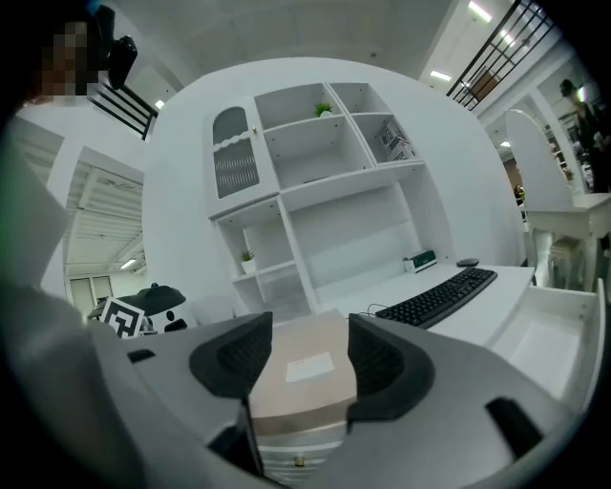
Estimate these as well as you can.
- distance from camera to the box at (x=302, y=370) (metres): 0.218
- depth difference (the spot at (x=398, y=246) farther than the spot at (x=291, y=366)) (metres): 0.536
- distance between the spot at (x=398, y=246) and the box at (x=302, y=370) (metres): 0.806
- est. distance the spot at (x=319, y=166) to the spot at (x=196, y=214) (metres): 0.883
